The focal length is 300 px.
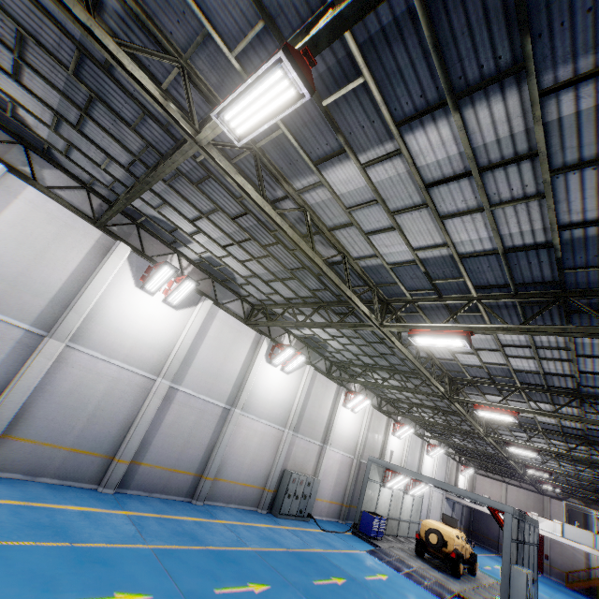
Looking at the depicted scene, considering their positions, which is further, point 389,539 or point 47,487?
point 389,539

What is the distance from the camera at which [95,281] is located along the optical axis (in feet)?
34.8

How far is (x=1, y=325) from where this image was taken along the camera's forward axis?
9016 mm

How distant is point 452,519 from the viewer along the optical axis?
19266mm

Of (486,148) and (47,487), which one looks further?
(47,487)

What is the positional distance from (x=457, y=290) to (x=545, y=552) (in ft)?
152

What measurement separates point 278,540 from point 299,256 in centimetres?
1175

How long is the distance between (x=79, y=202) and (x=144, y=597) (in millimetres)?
11502

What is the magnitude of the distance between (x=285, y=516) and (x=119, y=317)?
43.7ft

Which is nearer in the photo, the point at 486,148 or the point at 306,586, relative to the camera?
the point at 486,148

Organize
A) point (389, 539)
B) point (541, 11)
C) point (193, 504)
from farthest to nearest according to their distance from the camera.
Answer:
point (389, 539)
point (193, 504)
point (541, 11)

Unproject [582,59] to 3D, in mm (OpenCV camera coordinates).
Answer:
(3562, -3020, 3768)

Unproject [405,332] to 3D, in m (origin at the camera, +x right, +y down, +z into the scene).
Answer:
(4.44, 1.39, 12.52)

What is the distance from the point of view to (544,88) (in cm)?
414

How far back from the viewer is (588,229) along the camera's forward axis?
5734mm

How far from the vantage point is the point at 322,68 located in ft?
16.0

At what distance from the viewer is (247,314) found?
15594mm

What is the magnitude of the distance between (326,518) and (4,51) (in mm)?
24864

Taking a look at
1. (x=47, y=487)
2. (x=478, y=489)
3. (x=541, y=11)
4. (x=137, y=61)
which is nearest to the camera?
(x=541, y=11)

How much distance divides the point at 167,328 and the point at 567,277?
13146 mm

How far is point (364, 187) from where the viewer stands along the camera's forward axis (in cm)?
667

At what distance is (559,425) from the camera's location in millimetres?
15875

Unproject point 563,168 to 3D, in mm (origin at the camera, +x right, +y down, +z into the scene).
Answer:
(4324, -2151, 4898)
